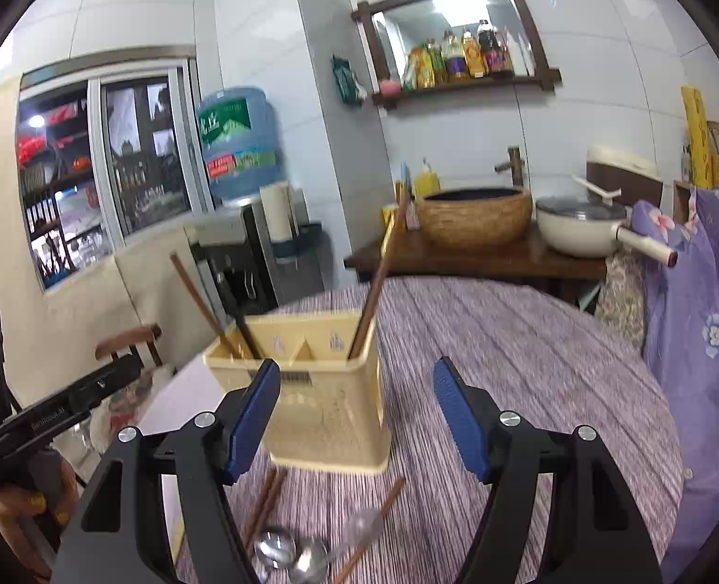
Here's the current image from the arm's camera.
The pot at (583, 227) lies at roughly 51.0 cm from the camera.
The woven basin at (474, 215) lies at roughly 68.6 cm from the camera.
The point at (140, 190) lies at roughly 79.5 cm from the camera.
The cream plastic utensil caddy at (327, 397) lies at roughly 19.9 cm from the camera.
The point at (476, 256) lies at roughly 72.0 cm from the camera.
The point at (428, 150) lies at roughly 105.3 cm from the camera.
